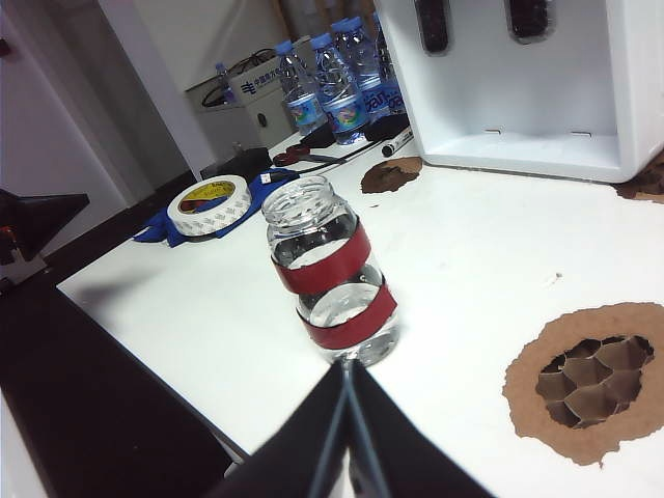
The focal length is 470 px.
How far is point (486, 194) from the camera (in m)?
0.464
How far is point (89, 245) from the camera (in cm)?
371.6
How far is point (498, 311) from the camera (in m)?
0.323
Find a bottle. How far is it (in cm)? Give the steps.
Position in the image: (339, 95)
Edge pixels: (316, 38), (357, 139)
Size in the image = √((357 - 316)² + (139 - 38)²) = 109 px
Actual size ≈ 16.4 cm
Distance = focal length · actual size / size in the image = 470 · 16.4 / 109 = 70.7 cm
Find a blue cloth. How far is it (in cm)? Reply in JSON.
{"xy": [160, 227], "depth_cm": 71.8}
